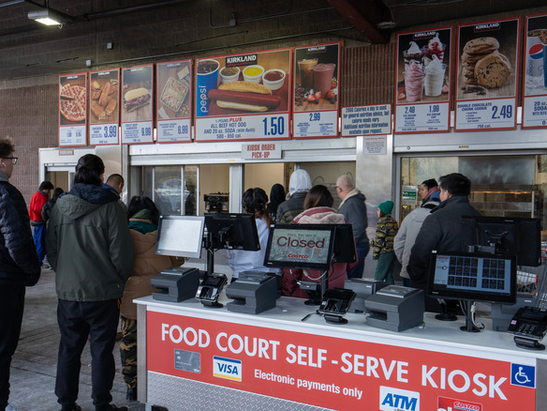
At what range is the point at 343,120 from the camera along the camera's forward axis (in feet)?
21.1

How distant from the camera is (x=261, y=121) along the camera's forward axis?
273 inches

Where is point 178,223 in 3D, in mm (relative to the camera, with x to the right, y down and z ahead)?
(-627, 120, 3111)

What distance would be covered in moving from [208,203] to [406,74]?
3.75m

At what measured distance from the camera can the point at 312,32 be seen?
6538 mm

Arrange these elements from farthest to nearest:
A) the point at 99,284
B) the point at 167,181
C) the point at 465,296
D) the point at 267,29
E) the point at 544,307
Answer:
the point at 167,181
the point at 267,29
the point at 544,307
the point at 99,284
the point at 465,296

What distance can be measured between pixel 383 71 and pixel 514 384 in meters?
4.83

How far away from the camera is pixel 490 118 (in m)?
5.60

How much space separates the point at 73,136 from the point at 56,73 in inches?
52.2

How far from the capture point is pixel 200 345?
2.87 meters

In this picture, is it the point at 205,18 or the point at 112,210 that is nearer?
the point at 112,210

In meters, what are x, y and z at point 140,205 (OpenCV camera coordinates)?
(-1.00, 0.00, 3.54)

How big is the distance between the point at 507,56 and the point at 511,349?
4.48 meters

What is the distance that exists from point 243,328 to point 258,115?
4.69 meters

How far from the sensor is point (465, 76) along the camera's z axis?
18.7ft

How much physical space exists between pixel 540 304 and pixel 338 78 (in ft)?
12.4

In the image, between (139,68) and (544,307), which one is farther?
(139,68)

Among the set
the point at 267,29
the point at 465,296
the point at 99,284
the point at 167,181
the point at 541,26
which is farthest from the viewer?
the point at 167,181

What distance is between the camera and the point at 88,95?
850 centimetres

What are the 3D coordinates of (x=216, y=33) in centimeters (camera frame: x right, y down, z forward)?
(-87, -263, 719)

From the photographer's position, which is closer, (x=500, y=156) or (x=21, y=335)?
(x=21, y=335)

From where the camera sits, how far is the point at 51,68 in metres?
8.80

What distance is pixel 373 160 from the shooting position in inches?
247
